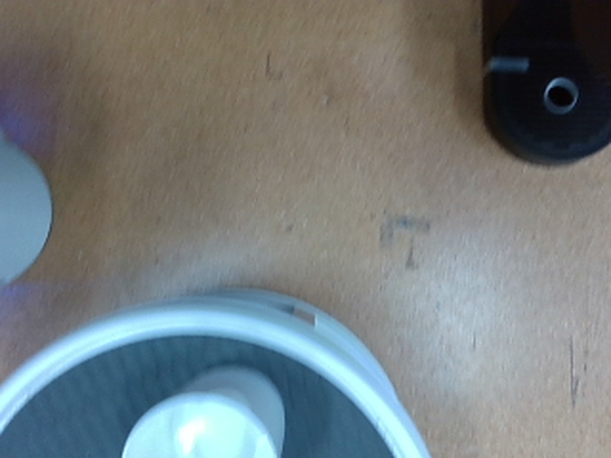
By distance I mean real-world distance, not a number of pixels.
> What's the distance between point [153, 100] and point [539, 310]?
39.7 centimeters
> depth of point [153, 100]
54.1 centimeters
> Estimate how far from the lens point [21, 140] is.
54.0 centimeters
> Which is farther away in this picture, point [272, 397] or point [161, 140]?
point [161, 140]
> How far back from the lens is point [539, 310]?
52.1 centimeters
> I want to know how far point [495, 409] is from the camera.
51.7 centimeters
